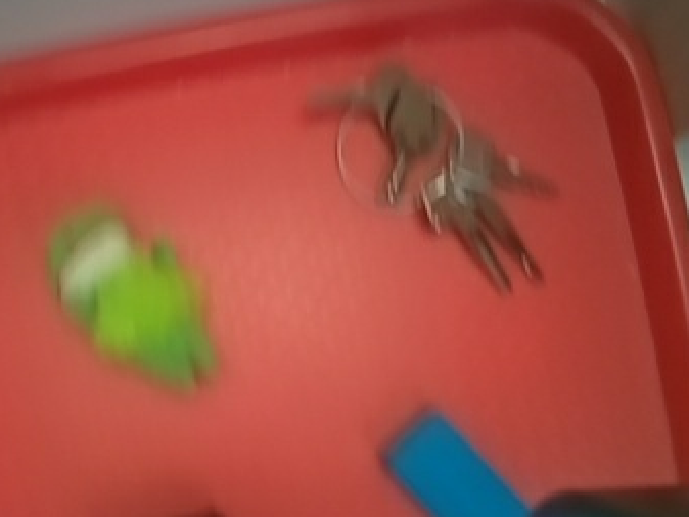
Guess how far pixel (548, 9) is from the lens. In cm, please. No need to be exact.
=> Estimated at 29 centimeters.
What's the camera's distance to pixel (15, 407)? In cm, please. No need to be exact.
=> Roughly 24 centimeters.
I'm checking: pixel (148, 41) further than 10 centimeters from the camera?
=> Yes.
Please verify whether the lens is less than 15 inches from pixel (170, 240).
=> Yes.
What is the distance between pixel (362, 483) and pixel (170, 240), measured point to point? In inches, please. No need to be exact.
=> Around 5 inches, point to point.
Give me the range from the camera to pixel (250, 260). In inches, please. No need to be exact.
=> I'd say 10 inches.
